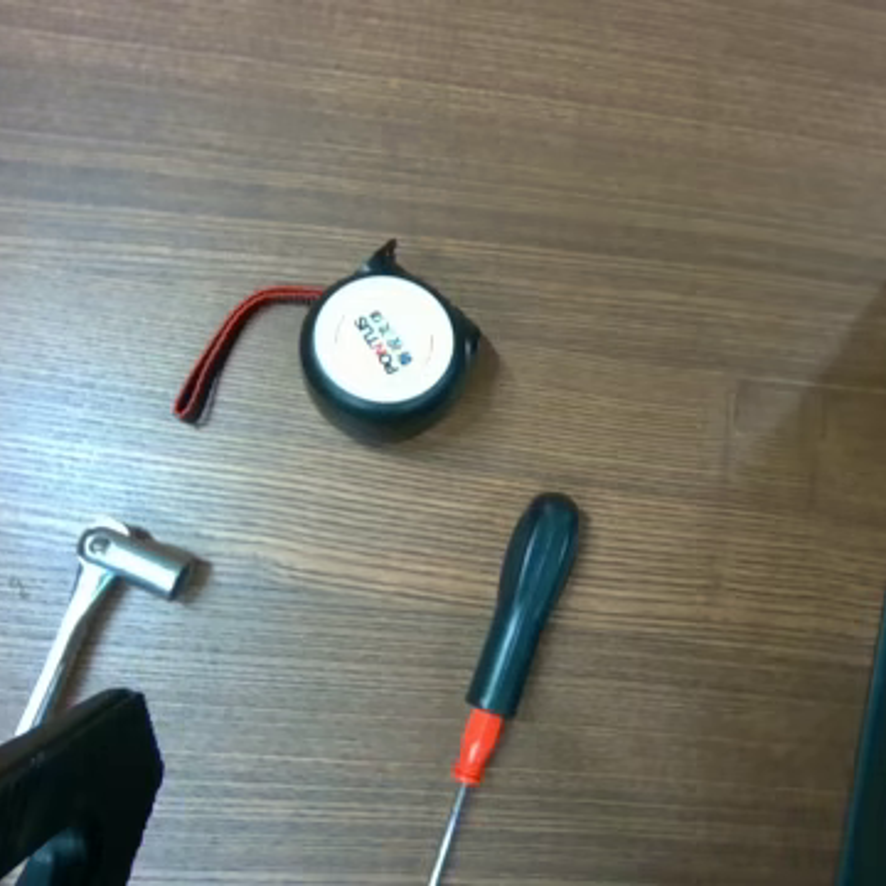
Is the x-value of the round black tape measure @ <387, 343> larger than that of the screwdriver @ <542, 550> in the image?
no
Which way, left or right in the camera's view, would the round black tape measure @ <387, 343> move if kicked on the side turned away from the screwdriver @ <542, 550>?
right
